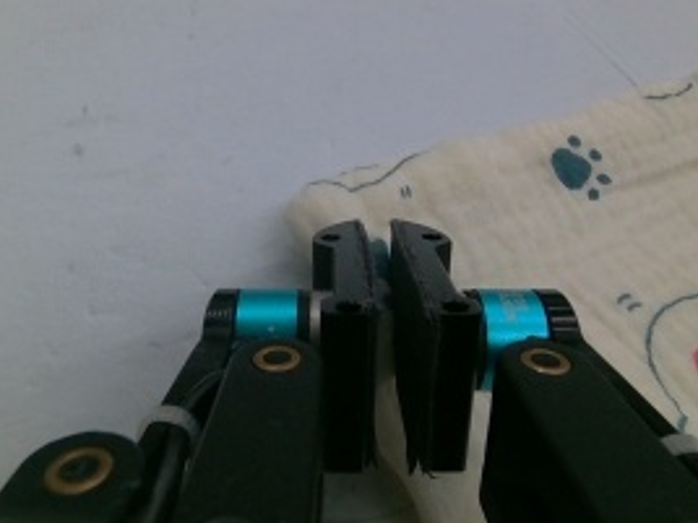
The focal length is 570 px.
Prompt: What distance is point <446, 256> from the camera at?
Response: 9.6 cm.

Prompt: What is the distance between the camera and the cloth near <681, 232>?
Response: 14.0 cm.

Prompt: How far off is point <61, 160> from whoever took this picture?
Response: 12.0 cm.

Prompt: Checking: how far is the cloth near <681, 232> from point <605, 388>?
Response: 9.2 cm.

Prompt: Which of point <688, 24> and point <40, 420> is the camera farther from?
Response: Point <688, 24>.

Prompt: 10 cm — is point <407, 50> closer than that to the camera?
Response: No.

